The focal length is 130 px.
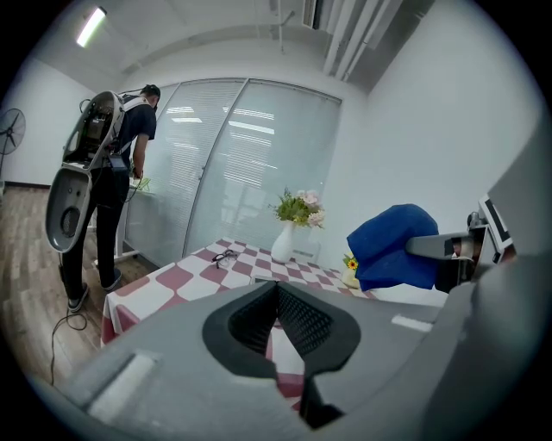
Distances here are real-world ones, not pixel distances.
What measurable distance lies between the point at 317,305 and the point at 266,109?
1.51 meters

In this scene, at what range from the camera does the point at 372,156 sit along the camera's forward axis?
0.85 meters

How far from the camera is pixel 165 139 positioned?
1.08 m

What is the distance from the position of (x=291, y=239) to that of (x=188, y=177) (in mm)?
1155

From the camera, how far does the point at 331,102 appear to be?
1.04 m

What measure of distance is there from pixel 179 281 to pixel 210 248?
250mm

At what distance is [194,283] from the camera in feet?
0.84

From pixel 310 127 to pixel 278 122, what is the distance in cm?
31.2

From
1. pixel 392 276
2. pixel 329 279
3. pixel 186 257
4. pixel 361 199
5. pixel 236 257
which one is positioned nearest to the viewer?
pixel 392 276

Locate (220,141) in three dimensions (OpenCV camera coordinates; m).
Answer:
(-0.527, -0.735, 1.082)

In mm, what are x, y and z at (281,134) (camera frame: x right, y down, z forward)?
(54, -767, 1069)

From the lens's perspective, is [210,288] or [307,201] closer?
[210,288]

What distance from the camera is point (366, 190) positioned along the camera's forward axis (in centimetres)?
85.7

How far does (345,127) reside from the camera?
1.02 metres

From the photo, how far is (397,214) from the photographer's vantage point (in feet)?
0.51

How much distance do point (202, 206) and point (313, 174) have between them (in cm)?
104.1

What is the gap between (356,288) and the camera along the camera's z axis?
49.3 cm

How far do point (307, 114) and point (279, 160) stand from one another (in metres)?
0.58

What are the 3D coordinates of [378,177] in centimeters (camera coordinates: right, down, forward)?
(71.1, -28.9, 74.4)

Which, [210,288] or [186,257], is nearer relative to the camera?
[210,288]

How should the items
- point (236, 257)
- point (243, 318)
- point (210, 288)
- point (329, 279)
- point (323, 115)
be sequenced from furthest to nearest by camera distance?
point (323, 115), point (329, 279), point (236, 257), point (210, 288), point (243, 318)

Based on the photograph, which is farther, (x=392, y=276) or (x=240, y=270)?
(x=240, y=270)

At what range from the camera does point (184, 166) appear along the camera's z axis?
1.09 m
